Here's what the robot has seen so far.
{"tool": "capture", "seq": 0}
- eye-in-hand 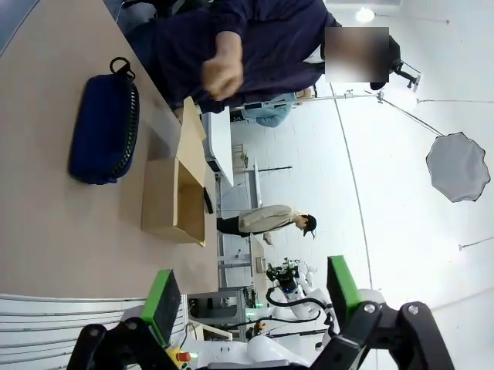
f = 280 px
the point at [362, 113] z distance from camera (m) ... 4.9
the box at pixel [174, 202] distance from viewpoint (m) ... 0.7
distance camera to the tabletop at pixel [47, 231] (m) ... 0.3
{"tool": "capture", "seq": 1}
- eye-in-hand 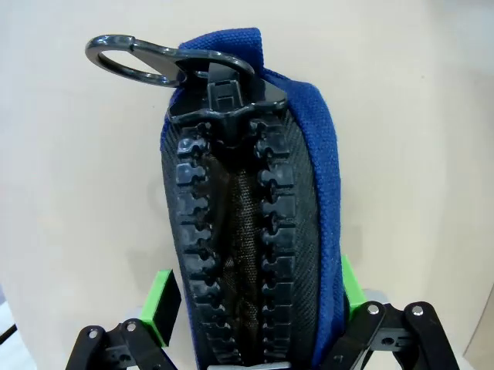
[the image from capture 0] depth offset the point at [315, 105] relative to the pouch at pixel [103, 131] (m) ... 4.7
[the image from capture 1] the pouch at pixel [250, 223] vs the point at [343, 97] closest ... pouch at pixel [250, 223]
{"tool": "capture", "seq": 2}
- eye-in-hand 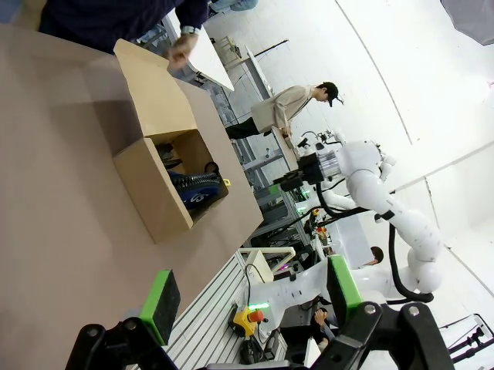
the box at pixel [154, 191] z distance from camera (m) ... 0.5
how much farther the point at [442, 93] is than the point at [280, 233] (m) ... 0.6
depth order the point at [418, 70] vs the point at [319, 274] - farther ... point at [418, 70]
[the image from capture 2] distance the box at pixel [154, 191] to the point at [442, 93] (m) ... 4.6
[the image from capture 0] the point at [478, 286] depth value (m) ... 3.4
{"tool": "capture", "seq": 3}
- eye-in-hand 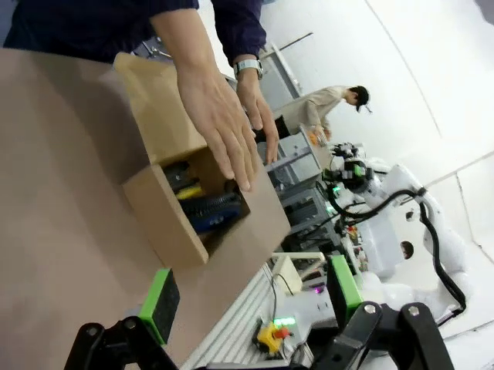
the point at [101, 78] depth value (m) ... 0.5
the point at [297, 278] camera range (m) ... 1.5
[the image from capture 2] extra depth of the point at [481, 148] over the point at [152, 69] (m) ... 2.8
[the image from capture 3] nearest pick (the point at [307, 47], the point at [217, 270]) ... point at [217, 270]
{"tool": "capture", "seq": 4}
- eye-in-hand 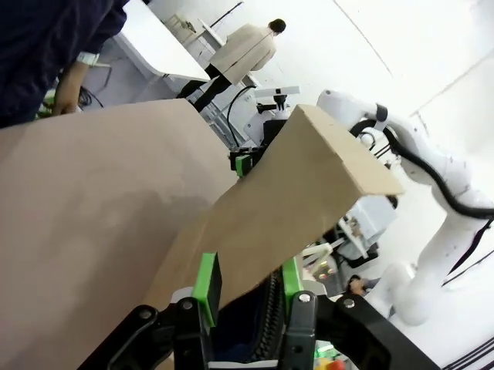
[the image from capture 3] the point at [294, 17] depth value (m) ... 3.8
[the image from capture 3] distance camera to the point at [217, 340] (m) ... 0.7
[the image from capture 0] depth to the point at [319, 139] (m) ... 4.9
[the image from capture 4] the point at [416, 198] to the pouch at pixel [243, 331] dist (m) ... 4.6
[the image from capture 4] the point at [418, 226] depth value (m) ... 3.5
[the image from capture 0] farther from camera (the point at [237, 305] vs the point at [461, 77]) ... point at [461, 77]
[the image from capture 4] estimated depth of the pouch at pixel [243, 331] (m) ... 0.3
